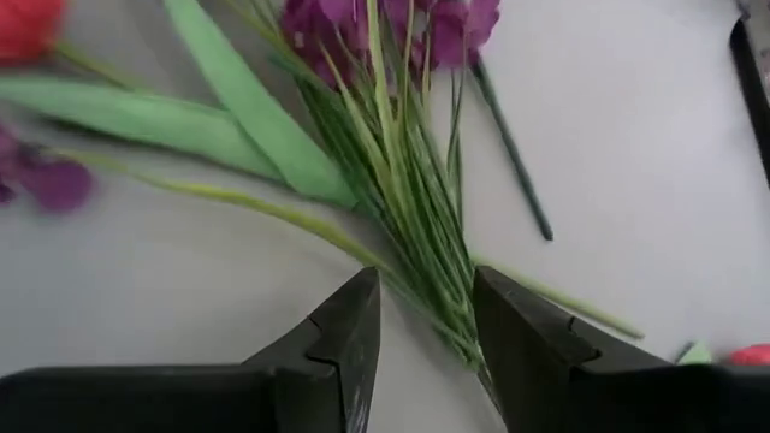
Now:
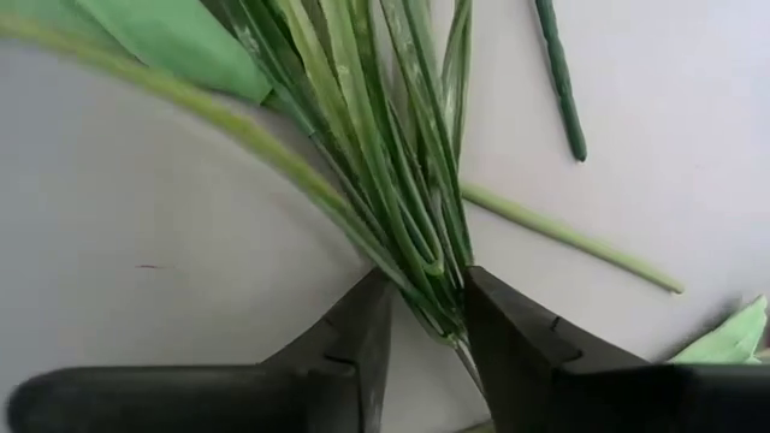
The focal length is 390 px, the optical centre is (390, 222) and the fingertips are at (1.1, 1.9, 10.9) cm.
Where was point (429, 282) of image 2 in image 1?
[457, 319]
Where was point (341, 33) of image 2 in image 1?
[394, 154]
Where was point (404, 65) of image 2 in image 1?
[427, 176]
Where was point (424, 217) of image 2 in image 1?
[450, 269]
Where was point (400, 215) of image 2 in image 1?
[434, 268]
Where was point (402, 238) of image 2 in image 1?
[437, 284]
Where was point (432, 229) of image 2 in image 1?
[456, 277]
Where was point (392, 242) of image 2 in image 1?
[430, 288]
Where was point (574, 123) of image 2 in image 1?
[540, 214]
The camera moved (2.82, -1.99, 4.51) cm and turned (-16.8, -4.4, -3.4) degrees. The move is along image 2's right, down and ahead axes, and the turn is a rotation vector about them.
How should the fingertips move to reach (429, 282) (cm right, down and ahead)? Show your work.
In image 1: (457, 319)
Lens distortion: small
Corrected for the turn = (457, 319) rotated by (16.8, 4.4, 3.4) degrees = (484, 208)
Shift in y = 208 - 282 = -74 px
Pixels from centre = 208 - 222 = -14 px
Depth = (focal length · move down - pixels from centre · move ahead) / shift = (390 · (-1.99) - (-14) · 4.51) / (-74) = (-776.1 - (-63.14)) / (-74) = -712.96 / (-74) = 9.6 cm
Right of the camera = (x - centre x) · depth / focal length = (429 - 390) · 9.6 / 390 = 1.0 cm
Down from the camera = (y - centre y) · depth / focal length = (282 - 222) · 9.6 / 390 = 1.5 cm
Offset = (right, down, depth) - fingertips = (1.0, 1.5, 9.6) - (1.1, 1.9, 10.9) = (-0.1, -0.4, -1.3) cm
Would the fingertips close on that exact spot? yes
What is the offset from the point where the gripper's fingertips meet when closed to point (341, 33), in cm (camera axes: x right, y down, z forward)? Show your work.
In image 1: (394, 154)
Lens distortion: small
Corrected for the turn = (394, 154) rotated by (16.8, 4.4, 3.4) degrees = (434, 27)
Shift in x = 434 - 341 = 93 px
Pixels from centre = 434 - 390 = 44 px
Depth = (focal length · move right - pixels from centre · move ahead) / shift = (390 · 2.82 - 44 · 4.51) / 93 = (1099.8 - 198.44) / 93 = 901.36 / 93 = 9.7 cm
Right of the camera = (x - centre x) · depth / focal length = (341 - 390) · 9.7 / 390 = -1.2 cm
Down from the camera = (y - centre y) · depth / focal length = (33 - 222) · 9.7 / 390 = -4.7 cm
Offset = (right, down, depth) - fingertips = (-1.2, -4.7, 9.7) - (1.1, 1.9, 10.9) = (-2.3, -6.6, -1.2) cm
Would the fingertips close on that exact spot? no
